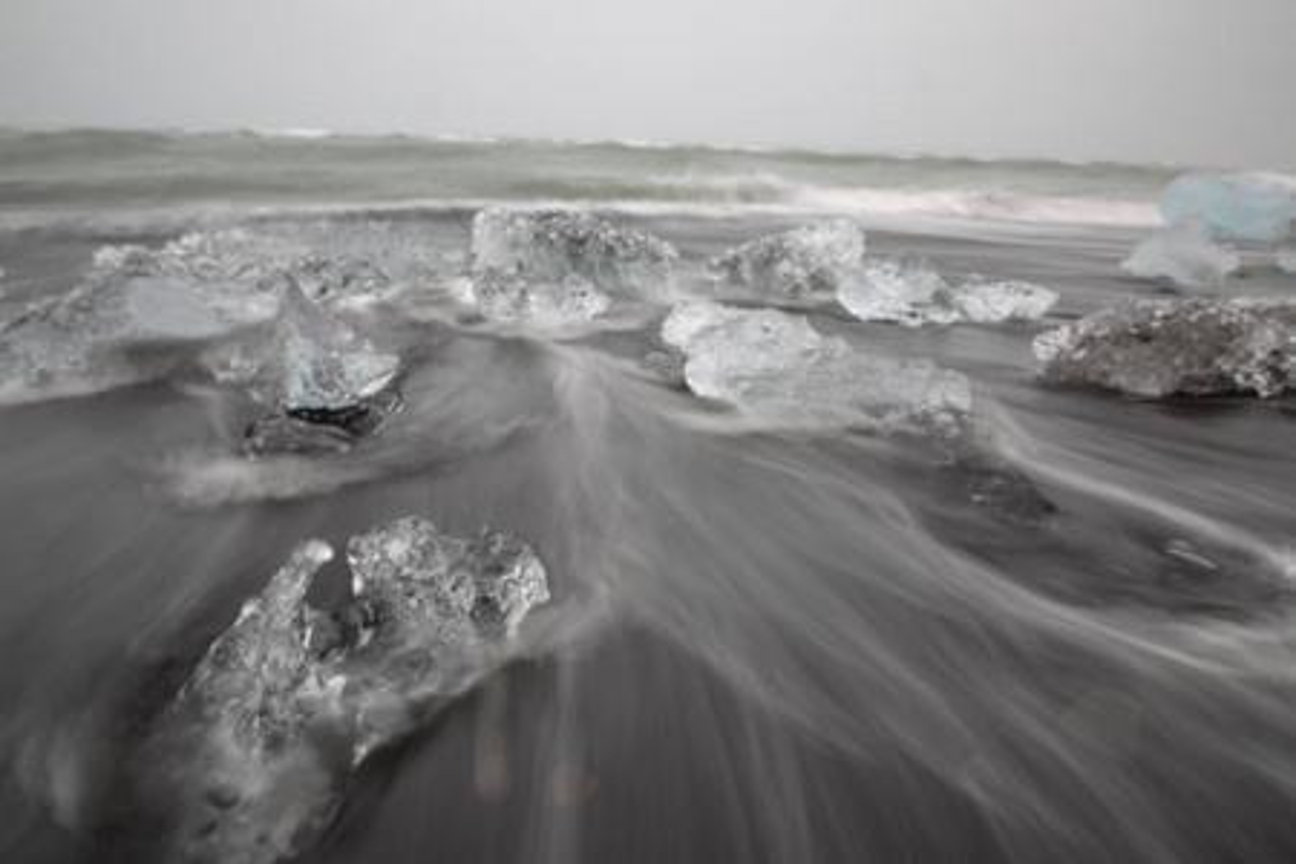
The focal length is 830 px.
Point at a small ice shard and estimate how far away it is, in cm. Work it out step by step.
Location: (807, 372)
Opposite edges: (663, 335), (966, 413)
Span in the image = √((966 - 663)² + (413 - 335)²) = 313 px
Real span ≈ 88.0 cm
Depth = focal length × real span / span in the image = 830 × 88.0 / 313 = 233.4 cm
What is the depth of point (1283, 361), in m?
2.448
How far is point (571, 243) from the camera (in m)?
3.289
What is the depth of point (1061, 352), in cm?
263.8
